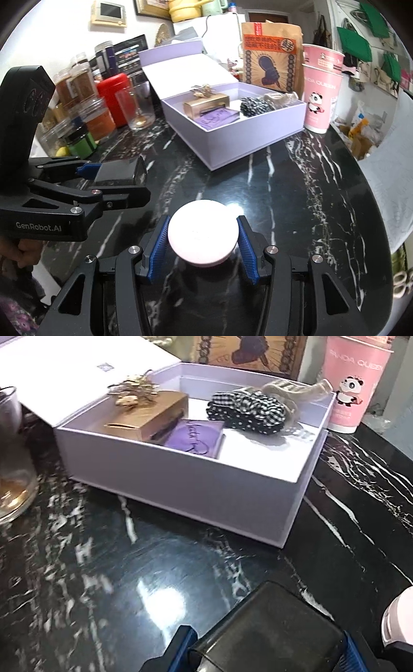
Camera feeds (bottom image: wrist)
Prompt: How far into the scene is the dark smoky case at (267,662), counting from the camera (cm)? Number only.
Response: 8.0

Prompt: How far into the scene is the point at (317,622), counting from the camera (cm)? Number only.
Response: 9.3

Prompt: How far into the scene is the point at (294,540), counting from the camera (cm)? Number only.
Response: 21.5

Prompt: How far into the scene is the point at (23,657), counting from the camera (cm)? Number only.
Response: 14.7

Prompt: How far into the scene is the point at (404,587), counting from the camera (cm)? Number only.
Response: 17.8

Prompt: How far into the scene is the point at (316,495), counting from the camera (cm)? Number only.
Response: 25.7

